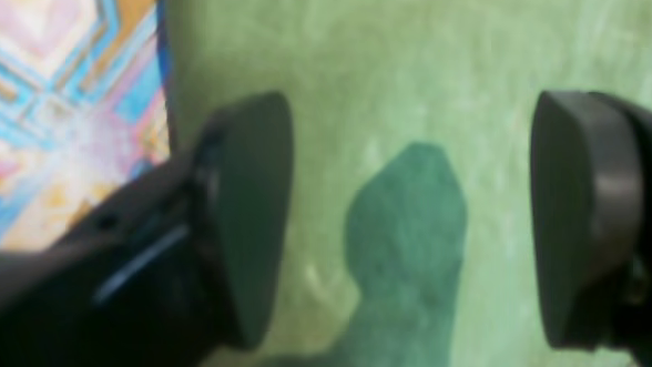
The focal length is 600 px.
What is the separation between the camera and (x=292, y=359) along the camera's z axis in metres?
0.145

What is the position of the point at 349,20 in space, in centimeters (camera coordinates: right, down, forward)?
(0.6, -4.1, 15.1)

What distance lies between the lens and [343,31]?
150mm

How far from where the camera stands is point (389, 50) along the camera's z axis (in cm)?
14.7

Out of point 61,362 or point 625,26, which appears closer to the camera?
point 61,362

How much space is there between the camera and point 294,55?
14.9 cm

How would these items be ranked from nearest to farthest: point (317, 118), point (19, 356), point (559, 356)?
point (19, 356) → point (317, 118) → point (559, 356)

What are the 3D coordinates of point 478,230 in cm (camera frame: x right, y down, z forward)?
(4.0, 1.2, 15.2)

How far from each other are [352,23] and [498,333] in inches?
3.53

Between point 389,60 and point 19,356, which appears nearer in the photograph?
point 19,356

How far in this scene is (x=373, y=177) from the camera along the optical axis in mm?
144

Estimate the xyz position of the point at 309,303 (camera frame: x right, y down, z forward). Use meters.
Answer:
(-0.003, 0.028, 0.143)

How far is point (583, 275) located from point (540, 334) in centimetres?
9.4

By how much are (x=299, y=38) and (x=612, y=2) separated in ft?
0.279

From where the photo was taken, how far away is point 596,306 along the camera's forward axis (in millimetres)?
83

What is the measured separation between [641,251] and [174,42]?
4.89 inches

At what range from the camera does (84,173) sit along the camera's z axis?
161mm

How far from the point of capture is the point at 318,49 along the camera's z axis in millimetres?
149

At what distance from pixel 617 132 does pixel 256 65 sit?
9.4cm

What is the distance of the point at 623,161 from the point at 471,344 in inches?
3.55

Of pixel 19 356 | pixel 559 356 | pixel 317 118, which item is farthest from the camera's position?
pixel 559 356

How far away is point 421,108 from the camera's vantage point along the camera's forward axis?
0.482ft

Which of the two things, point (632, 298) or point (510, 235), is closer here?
point (632, 298)
